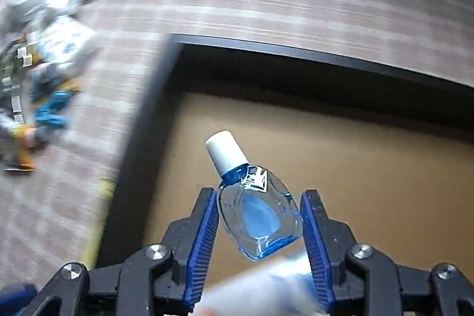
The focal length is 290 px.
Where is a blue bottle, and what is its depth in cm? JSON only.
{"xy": [259, 212], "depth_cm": 10.0}
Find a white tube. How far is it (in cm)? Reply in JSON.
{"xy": [259, 304], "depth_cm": 15.3}
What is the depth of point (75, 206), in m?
0.211
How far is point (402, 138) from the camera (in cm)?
21.5
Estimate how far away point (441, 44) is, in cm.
25.1
